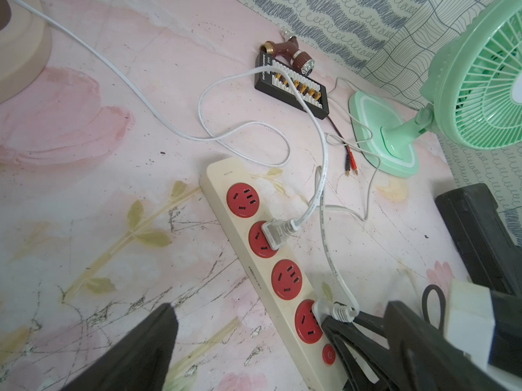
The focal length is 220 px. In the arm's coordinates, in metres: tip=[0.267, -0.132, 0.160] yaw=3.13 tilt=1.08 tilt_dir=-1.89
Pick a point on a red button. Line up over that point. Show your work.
Red button: pixel (328, 355)
Going straight down, the gripper lands at: (205, 321)
Gap right in the image ≈ 0.119 m
Gap up in the image ≈ -0.028 m
Image right, in the arm's axes = (cos(yaw), sin(yaw)) = (cos(3.13), sin(3.13)) = (-1.000, 0.012)
Image up, in the arm's axes = (-sin(yaw), cos(yaw)) = (-0.012, -1.000)
Move = gap right * image right + gap up * image up = 0.119 * (-1.000, 0.012) + (-0.028) * (-0.012, -1.000) = (-0.119, 0.029) m
Goal = tip + move = (0.267, -0.132) + (-0.119, 0.029) = (0.148, -0.103) m
Distance to move = sqrt((-0.119)^2 + 0.029^2) = 0.122 m
Lined up before the move (within 0.02 m)? 0.122 >= 0.02, so no
